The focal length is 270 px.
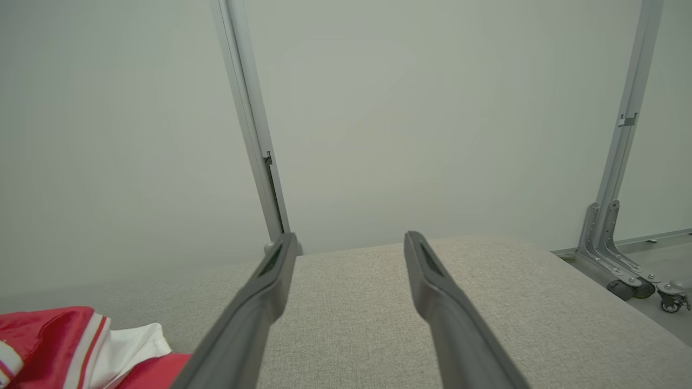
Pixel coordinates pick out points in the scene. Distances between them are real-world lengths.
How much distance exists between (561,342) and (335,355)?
20.4 cm

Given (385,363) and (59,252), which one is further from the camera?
(59,252)

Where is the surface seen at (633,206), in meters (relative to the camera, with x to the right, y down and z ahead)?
(0.878, -0.029, 0.775)

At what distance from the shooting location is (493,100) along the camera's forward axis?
656 mm

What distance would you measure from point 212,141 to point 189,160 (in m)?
0.079

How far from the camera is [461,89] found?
2.108 feet

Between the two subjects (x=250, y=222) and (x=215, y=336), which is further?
(x=250, y=222)

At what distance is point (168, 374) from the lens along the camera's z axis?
8.47 inches

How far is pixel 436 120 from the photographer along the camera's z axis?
666 mm

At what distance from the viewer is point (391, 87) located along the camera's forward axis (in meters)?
0.632

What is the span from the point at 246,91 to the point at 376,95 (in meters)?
0.307

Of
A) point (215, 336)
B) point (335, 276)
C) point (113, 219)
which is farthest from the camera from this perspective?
point (113, 219)

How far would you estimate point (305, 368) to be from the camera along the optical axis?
0.777ft

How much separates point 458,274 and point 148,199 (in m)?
0.769

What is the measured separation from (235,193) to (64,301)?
1.311ft

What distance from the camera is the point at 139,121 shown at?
629mm

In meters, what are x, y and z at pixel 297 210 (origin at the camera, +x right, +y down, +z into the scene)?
(-0.133, -0.014, 0.739)

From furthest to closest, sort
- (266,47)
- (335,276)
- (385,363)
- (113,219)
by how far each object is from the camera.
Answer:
(113,219) → (266,47) → (335,276) → (385,363)

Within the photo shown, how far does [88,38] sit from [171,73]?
7.26 inches

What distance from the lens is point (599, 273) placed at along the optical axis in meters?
0.768

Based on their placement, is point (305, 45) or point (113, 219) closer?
point (305, 45)

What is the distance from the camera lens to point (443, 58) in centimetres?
61.4

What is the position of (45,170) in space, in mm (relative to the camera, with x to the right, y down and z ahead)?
(-773, -117, 654)
